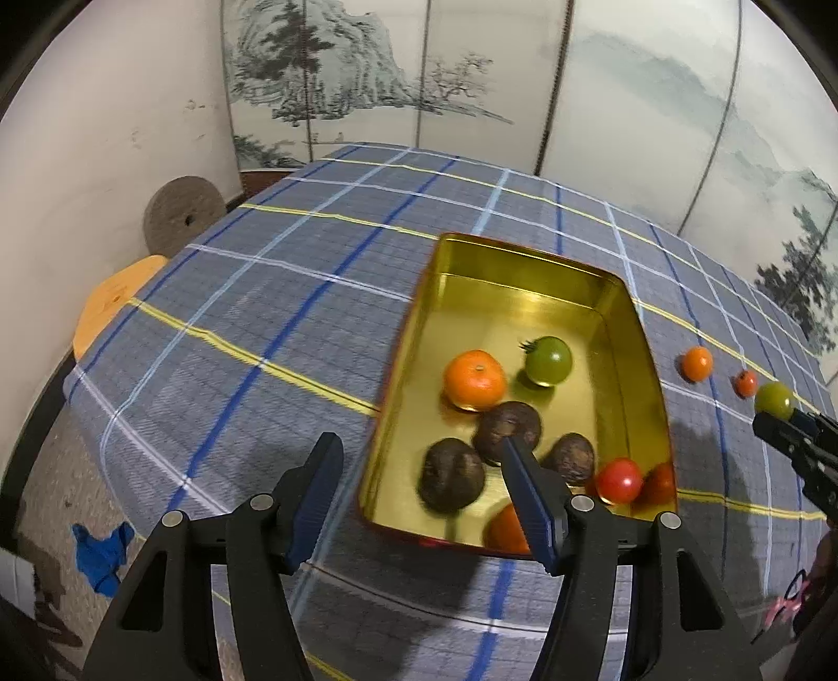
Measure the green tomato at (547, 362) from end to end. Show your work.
Actual span ~ 3.6 cm
Opposite edges: (547, 335), (548, 387)
Span in pixels = sqrt((548 - 547)**2 + (387 - 335)**2) = 52 px
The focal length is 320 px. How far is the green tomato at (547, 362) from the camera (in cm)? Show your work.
Depth = focal length * actual span / span in pixels = 320 * 3.6 / 52 = 22.2 cm
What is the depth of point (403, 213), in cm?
38.0
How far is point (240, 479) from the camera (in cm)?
16.9
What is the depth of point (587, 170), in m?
0.721
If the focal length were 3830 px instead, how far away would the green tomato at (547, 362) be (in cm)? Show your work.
Depth = focal length * actual span / span in pixels = 3830 * 3.6 / 52 = 265.2 cm
